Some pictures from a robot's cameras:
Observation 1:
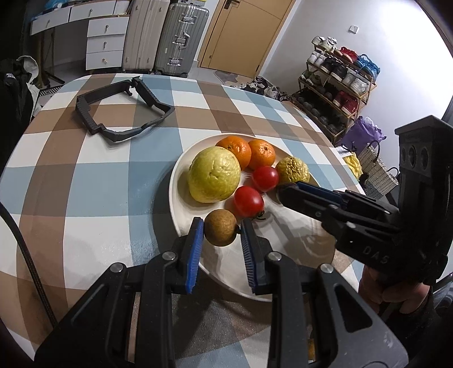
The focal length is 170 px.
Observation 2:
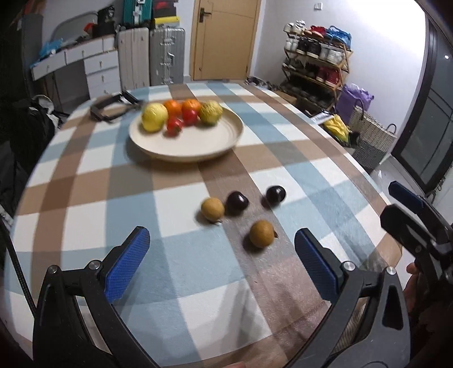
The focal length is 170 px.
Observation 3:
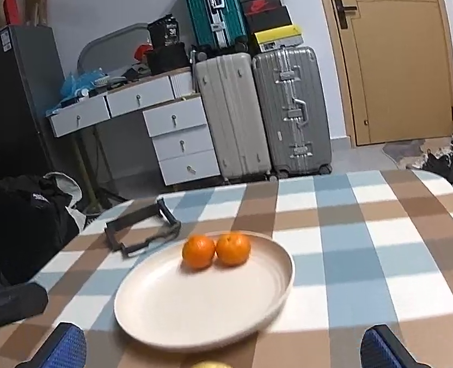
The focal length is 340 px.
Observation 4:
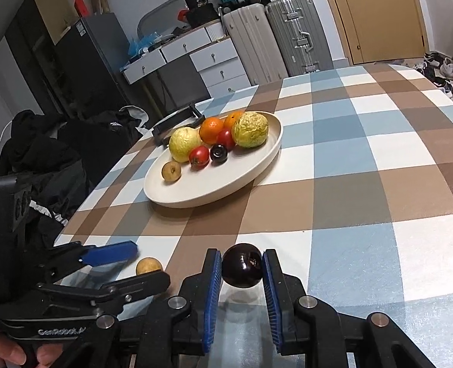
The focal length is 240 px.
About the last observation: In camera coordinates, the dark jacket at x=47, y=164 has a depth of sixty-four centimetres.
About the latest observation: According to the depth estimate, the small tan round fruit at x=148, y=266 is nineteen centimetres from the camera.
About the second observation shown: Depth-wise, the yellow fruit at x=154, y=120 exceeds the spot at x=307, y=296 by fourteen centimetres.
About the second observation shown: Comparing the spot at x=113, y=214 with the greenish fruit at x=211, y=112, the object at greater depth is the greenish fruit at x=211, y=112.
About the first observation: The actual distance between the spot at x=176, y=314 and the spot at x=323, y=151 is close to forty-three centimetres.
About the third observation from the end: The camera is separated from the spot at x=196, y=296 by thirteen centimetres.
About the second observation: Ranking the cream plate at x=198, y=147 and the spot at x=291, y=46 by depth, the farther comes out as the spot at x=291, y=46.
